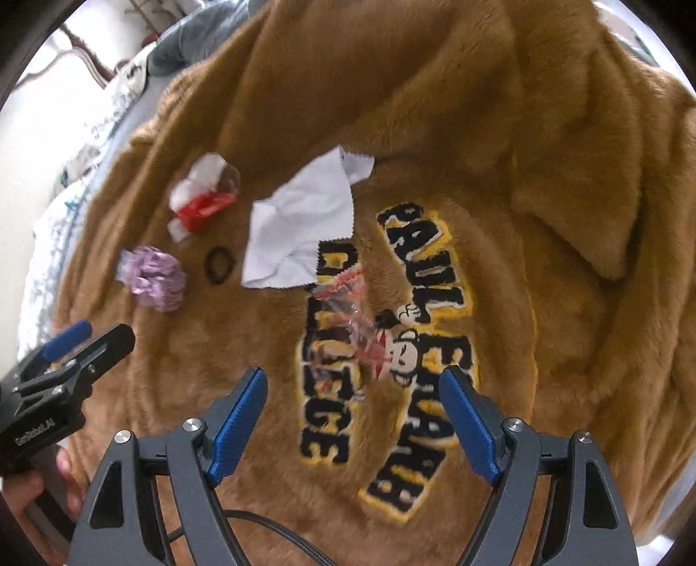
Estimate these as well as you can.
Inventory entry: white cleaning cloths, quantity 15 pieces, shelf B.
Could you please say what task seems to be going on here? A gripper seems to be getting used to pick up or tidy small items.
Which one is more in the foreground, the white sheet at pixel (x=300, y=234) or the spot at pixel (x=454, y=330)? the spot at pixel (x=454, y=330)
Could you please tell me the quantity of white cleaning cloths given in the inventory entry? The entry gives a quantity of 15 pieces.
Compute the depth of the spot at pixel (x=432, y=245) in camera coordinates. 7.6 in
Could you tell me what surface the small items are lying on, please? A fuzzy brown blanket with lettering
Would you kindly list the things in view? White cloth, purple scrunchie, black ring, clear-and-red wrappers, brown blanket, grippers
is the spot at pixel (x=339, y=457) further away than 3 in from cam yep
